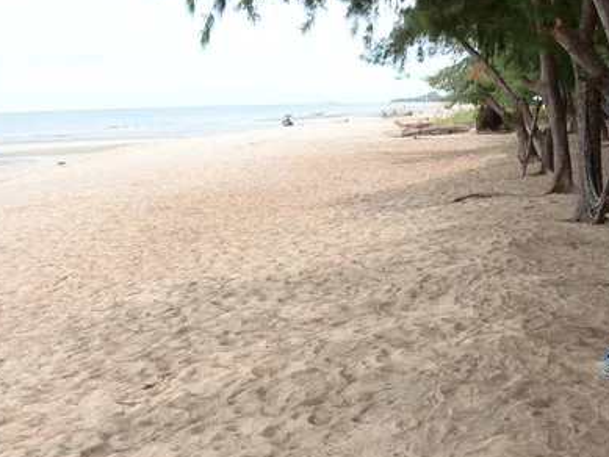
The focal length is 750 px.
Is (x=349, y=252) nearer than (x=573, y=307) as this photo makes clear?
No

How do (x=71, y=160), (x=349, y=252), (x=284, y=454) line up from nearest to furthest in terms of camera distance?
(x=284, y=454) < (x=349, y=252) < (x=71, y=160)

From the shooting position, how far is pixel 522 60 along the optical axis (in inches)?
437

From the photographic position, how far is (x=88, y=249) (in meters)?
8.08

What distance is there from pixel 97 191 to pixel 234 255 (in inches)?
299

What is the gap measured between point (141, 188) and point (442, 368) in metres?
11.0

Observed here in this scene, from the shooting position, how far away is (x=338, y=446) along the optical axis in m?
2.86

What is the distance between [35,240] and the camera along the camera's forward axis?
897cm

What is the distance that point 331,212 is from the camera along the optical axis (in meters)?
9.18

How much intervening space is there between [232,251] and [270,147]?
55.3ft

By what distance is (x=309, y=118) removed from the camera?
73.7 meters

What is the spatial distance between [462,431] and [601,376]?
788 millimetres

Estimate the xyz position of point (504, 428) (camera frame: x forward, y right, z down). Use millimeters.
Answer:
(2830, 766, 763)

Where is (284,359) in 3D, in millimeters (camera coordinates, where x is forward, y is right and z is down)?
(3949, -105, 686)

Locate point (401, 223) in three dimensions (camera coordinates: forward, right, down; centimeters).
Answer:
(774, 101, -6)

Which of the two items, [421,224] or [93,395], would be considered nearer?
[93,395]

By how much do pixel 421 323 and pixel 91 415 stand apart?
184 cm

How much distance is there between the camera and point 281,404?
3370mm

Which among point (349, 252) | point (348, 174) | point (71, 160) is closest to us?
point (349, 252)

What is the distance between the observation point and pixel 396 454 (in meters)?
2.73

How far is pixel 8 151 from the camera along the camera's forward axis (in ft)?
108

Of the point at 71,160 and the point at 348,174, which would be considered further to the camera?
the point at 71,160

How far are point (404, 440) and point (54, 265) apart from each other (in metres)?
5.39
